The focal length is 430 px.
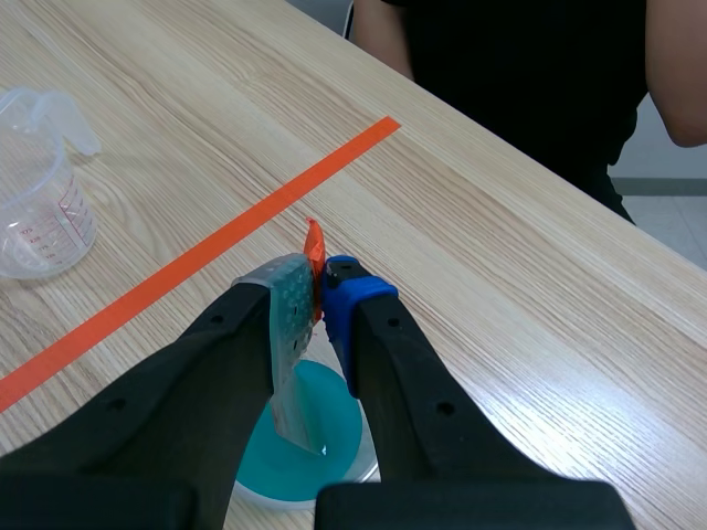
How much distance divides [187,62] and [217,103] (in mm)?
74

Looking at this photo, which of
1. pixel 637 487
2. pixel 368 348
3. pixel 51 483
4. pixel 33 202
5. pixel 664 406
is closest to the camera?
pixel 51 483

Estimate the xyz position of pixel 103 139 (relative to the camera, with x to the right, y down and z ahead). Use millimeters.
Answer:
(-234, -112, 388)

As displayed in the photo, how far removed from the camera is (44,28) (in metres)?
0.460

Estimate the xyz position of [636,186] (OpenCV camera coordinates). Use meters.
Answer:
(0.868, -0.241, 1.343)

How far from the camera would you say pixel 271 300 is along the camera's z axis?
99mm

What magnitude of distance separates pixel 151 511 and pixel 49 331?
0.318 m

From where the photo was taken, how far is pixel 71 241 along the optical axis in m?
0.297

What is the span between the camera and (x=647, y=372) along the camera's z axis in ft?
1.057

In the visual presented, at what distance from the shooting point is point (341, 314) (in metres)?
0.104

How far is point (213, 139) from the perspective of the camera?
0.400m

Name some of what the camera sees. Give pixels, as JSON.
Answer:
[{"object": "empty clear measuring cup", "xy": [39, 188]}, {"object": "grey metal strip", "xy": [291, 415]}, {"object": "orange-red tag", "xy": [313, 254]}]

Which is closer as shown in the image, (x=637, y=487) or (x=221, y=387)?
(x=221, y=387)

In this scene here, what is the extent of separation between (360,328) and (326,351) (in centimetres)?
20.4

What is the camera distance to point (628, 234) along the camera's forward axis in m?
0.389

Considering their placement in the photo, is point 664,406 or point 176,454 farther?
point 664,406

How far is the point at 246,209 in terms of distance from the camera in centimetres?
36.2

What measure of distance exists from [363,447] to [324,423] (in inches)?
1.02
